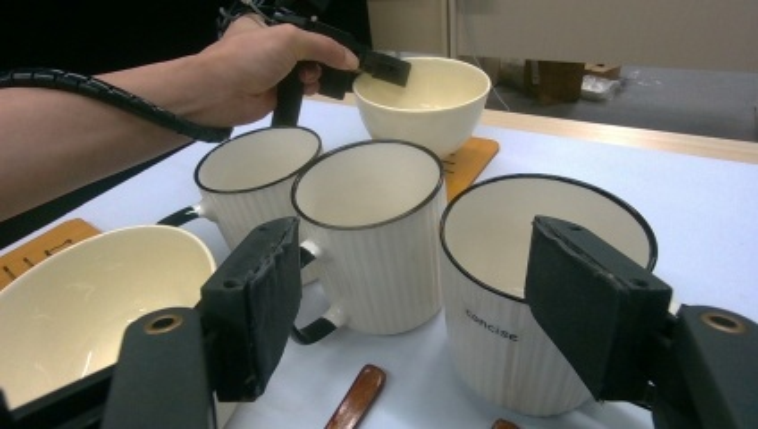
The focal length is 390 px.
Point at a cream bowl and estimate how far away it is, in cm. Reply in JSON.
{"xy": [424, 111], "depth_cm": 31.0}
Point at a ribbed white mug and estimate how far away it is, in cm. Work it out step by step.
Pixel: (369, 190)
Edges: (367, 142), (370, 333)
Size in the image = √((370 - 367)² + (333 - 142)²) = 191 px
True size ≈ 12.1 cm
Depth = focal length × true size / size in the image = 390 × 12.1 / 191 = 24.7 cm
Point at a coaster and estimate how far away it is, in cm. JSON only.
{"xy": [463, 165], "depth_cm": 38.6}
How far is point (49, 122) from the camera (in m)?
0.22
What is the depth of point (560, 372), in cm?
16.5
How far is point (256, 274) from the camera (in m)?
0.07
